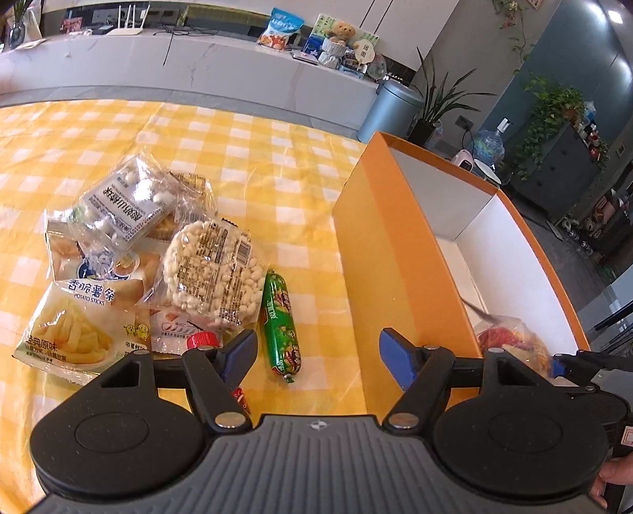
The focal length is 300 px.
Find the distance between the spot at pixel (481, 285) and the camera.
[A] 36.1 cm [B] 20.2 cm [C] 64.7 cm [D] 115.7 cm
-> A
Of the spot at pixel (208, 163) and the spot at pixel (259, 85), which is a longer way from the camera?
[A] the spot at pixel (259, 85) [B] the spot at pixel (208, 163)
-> A
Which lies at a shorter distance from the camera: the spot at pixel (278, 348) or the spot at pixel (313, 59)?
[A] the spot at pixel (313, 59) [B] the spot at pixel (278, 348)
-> B
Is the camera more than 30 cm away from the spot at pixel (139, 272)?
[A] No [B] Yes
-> A
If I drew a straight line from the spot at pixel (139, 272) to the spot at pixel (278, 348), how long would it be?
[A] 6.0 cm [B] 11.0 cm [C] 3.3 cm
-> B
